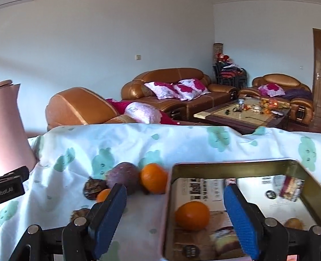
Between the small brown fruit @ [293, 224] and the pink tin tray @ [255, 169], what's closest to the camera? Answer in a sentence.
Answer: In this photo, of the small brown fruit @ [293, 224] and the pink tin tray @ [255, 169], the one closer to the camera is the small brown fruit.
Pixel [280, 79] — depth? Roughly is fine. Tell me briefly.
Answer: The distance between the lens and pixel [280, 79] is 10 ft.
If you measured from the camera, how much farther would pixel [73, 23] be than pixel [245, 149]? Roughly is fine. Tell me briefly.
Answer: The extra depth of pixel [73, 23] over pixel [245, 149] is 5 ft.
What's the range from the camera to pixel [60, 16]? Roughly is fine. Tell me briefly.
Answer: Pixel [60, 16] is at a depth of 6 ft.
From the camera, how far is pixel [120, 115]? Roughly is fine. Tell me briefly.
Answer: The distance from the camera to pixel [120, 115] is 4 ft.
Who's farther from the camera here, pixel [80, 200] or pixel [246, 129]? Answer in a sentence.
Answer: From the camera's viewpoint, the farther of pixel [80, 200] and pixel [246, 129] is pixel [246, 129].
